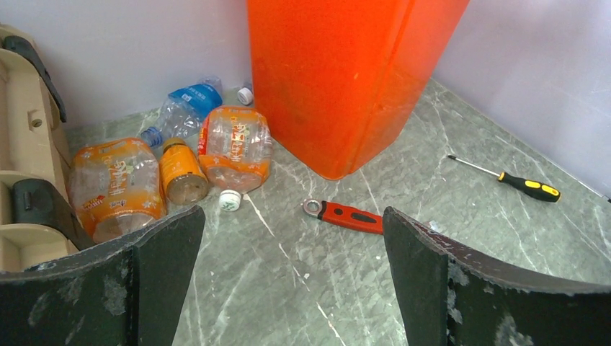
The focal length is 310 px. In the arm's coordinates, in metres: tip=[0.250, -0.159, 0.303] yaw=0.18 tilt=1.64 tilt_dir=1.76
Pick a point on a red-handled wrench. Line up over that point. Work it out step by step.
Red-handled wrench: at (342, 215)
Spot straight below the gripper: below the image
Offset right in the image: about 0.094 m
Offset up in the image: about 0.200 m
Image right, in the arm's axes = (cos(yaw), sin(yaw)) = (cos(0.18), sin(0.18)) = (0.984, 0.179)
Image up, in the arm's axes = (-sin(yaw), cos(yaw)) = (-0.179, 0.984)
Move = offset right * image right + offset up * image up = 0.094 * (0.984, 0.179) + 0.200 * (-0.179, 0.984) = (0.057, 0.214) m
Goal = tip + move = (0.250, -0.159) + (0.057, 0.214) = (0.307, 0.055) m
Distance to move = sqrt(0.057^2 + 0.214^2) = 0.221 m
Lined up before the move (within 0.02 m)? 0.221 >= 0.02, so no
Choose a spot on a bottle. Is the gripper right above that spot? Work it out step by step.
Bottle: at (234, 148)
Spot straight below the gripper: below the image
Offset right in the image: about -0.088 m
Offset up in the image: about 0.298 m
Image right, in the arm's axes = (cos(yaw), sin(yaw)) = (cos(0.18), sin(0.18)) = (0.984, 0.179)
Image up, in the arm's axes = (-sin(yaw), cos(yaw)) = (-0.179, 0.984)
Move = offset right * image right + offset up * image up = -0.088 * (0.984, 0.179) + 0.298 * (-0.179, 0.984) = (-0.140, 0.277) m
Goal = tip + move = (0.250, -0.159) + (-0.140, 0.277) = (0.110, 0.118) m
Distance to move = sqrt((-0.140)^2 + 0.277^2) = 0.310 m
Lined up (within 0.02 m)? 0.310 >= 0.02, so no
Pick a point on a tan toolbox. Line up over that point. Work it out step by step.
Tan toolbox: at (34, 154)
Spot straight below the gripper: below the image
Offset right in the image: about -0.236 m
Offset up in the image: about 0.117 m
Image right, in the arm's axes = (cos(yaw), sin(yaw)) = (cos(0.18), sin(0.18)) = (0.984, 0.179)
Image up, in the arm's axes = (-sin(yaw), cos(yaw)) = (-0.179, 0.984)
Move = offset right * image right + offset up * image up = -0.236 * (0.984, 0.179) + 0.117 * (-0.179, 0.984) = (-0.253, 0.073) m
Goal = tip + move = (0.250, -0.159) + (-0.253, 0.073) = (-0.003, -0.086) m
Distance to move = sqrt((-0.253)^2 + 0.073^2) = 0.263 m
Lined up before the move (within 0.02 m)? 0.263 >= 0.02, so no
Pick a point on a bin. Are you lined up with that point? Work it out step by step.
Bin: at (344, 54)
Spot straight below the gripper: below the image
Offset right in the image: about 0.056 m
Offset up in the image: about 0.276 m
Image right, in the arm's axes = (cos(yaw), sin(yaw)) = (cos(0.18), sin(0.18)) = (0.984, 0.179)
Image up, in the arm's axes = (-sin(yaw), cos(yaw)) = (-0.179, 0.984)
Move = offset right * image right + offset up * image up = 0.056 * (0.984, 0.179) + 0.276 * (-0.179, 0.984) = (0.006, 0.282) m
Goal = tip + move = (0.250, -0.159) + (0.006, 0.282) = (0.256, 0.123) m
Distance to move = sqrt(0.006^2 + 0.282^2) = 0.282 m
Lined up (within 0.02 m)? 0.282 >= 0.02, so no
